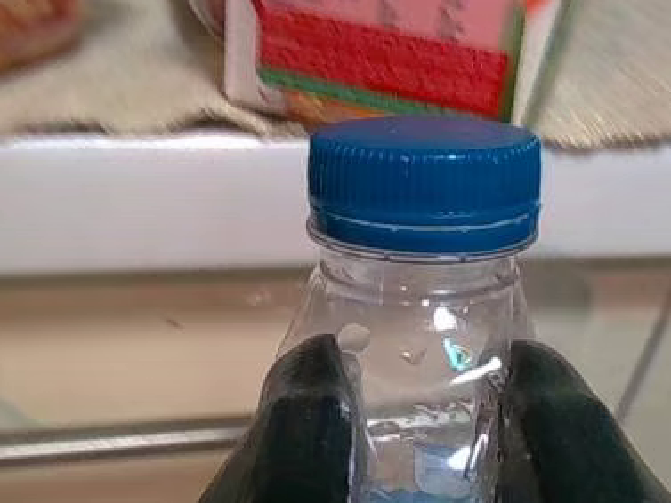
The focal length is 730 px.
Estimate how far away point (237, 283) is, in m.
0.195
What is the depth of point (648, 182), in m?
0.190
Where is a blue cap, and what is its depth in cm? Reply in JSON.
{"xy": [420, 185], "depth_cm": 8.2}
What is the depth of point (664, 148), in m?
0.189
